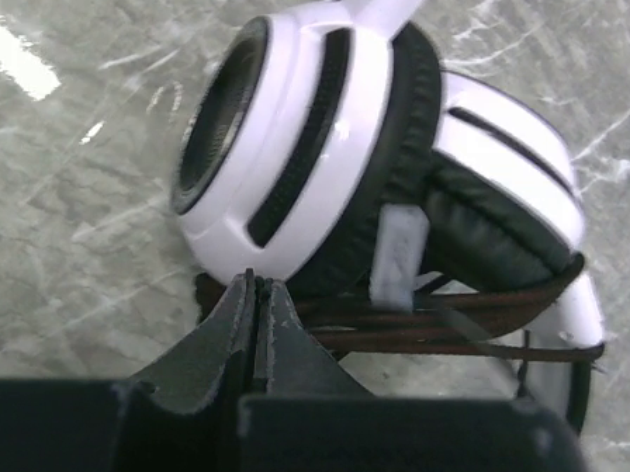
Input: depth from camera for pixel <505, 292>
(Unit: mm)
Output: ~185 mm
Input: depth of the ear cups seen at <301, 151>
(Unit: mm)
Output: ~145 mm
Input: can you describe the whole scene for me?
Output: a pair of white and black over-ear headphones lies on a grey, marble-patterned surface, with a dark reddish-brown strap-like item running beside them. dark gripper parts fill the bottom edge of the photo, and a blurry pale strip shows in front of the headphones. there are bright reflections on the surface at the upper left.
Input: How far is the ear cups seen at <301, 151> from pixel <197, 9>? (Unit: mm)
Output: ~104 mm
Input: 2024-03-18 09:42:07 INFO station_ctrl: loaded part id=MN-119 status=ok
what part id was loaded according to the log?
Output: MN-119
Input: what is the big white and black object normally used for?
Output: listening to audio
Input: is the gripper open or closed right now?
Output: it looks closed, with its dark fingers together at the bottom of the view.
